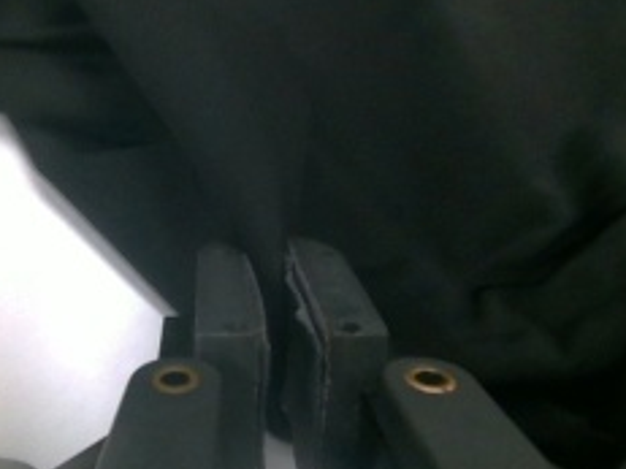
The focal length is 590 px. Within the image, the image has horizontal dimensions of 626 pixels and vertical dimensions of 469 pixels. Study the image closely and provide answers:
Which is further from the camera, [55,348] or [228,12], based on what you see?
[228,12]

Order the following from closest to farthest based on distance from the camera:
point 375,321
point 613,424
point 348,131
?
point 375,321 → point 613,424 → point 348,131

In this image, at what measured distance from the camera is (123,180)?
0.11m

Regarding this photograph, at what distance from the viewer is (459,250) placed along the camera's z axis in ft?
0.35

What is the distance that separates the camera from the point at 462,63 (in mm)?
135

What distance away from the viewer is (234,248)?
101 mm

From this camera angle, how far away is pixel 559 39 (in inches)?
5.94

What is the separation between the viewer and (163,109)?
0.12m

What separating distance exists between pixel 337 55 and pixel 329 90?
12 mm

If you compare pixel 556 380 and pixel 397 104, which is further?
pixel 397 104

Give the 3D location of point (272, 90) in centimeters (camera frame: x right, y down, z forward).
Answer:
(-0.9, -3.0, 12.6)

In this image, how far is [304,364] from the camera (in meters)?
0.08

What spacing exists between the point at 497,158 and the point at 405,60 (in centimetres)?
3.4

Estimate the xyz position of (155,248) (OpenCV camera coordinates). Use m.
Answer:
(-0.029, 0.002, 0.104)

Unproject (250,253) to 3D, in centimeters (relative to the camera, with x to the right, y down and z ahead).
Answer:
(-1.1, 0.3, 10.0)

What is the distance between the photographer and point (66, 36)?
136 millimetres

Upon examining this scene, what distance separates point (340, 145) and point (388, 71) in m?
0.03

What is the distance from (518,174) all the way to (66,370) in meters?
0.09

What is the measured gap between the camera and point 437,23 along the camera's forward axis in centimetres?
14.2

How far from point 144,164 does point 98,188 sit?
1.0 centimetres

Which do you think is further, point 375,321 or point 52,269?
point 52,269

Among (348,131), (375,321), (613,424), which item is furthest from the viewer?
(348,131)

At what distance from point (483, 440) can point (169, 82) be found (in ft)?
0.30
